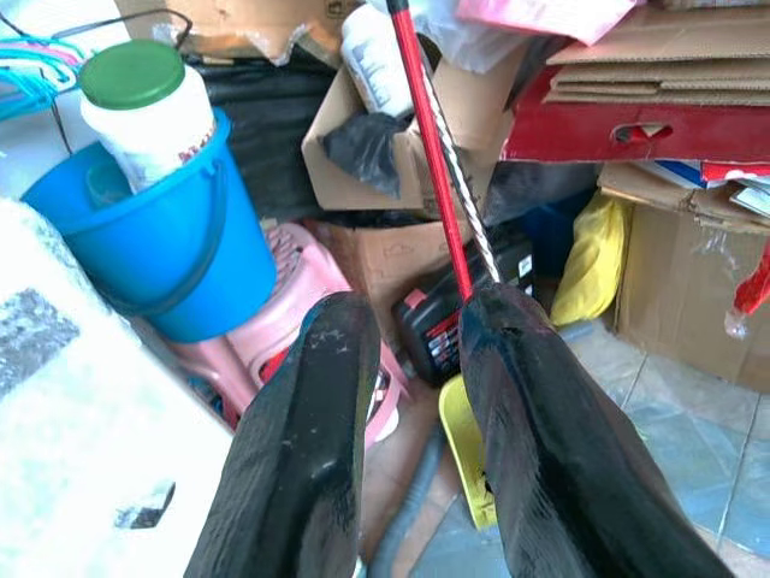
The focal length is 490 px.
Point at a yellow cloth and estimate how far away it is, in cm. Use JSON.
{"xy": [586, 292], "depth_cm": 93.7}
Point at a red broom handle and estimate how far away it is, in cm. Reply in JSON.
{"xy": [426, 119], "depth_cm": 61.6}
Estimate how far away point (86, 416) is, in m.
0.35
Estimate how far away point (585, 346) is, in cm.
102.0
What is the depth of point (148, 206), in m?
0.55
